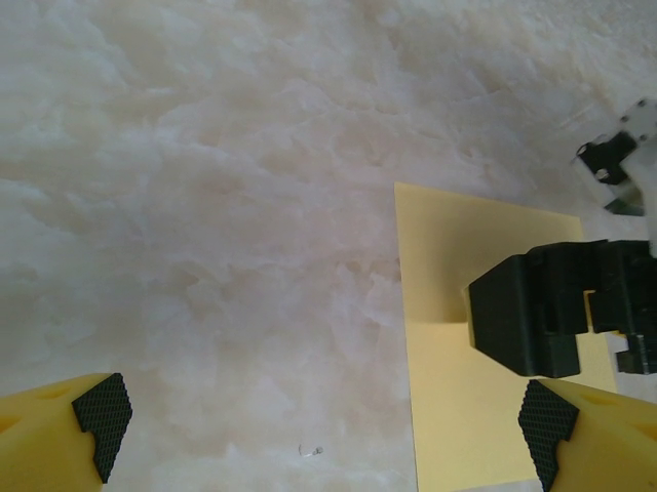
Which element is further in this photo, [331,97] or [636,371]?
[331,97]

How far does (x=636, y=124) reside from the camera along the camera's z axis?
8.39 inches

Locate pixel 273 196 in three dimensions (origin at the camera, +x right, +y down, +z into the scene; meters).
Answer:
(-0.028, -0.031, 0.235)

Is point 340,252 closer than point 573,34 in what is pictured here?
Yes

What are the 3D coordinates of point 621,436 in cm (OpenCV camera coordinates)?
(4.9, 3.0, 6.5)

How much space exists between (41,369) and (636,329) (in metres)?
0.26

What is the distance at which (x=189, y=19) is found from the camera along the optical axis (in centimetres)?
24.5

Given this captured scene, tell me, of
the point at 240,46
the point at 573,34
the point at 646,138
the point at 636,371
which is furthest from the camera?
the point at 573,34

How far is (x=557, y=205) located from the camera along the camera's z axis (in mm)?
339

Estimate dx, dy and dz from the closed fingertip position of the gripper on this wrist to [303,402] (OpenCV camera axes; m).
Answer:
(-0.010, 0.045, 0.115)

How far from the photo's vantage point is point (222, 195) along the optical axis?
22.2 cm

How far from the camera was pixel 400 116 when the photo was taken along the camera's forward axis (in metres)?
0.29

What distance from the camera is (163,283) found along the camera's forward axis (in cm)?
19.8

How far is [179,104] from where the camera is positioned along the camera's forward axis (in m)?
0.23

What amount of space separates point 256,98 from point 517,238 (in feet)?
0.71

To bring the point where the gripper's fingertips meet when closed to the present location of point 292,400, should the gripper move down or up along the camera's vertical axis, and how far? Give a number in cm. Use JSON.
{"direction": "down", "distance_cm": 4.3}

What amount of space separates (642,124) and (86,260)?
0.949 ft

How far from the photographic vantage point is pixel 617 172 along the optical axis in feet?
0.69

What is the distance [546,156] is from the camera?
0.35m

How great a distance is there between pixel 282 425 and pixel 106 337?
9.4cm

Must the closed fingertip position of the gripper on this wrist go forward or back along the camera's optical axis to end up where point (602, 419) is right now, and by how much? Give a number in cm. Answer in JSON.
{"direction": "back", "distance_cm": 2.4}

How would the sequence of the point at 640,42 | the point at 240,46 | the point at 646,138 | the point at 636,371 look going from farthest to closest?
the point at 640,42 → the point at 240,46 → the point at 646,138 → the point at 636,371

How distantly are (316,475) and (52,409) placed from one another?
16.1 cm

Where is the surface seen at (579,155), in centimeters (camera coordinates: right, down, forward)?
(14.7, -5.4, 22.9)

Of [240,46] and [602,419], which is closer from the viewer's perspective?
[602,419]

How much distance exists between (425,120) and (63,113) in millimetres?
234

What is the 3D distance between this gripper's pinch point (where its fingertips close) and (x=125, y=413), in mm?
47
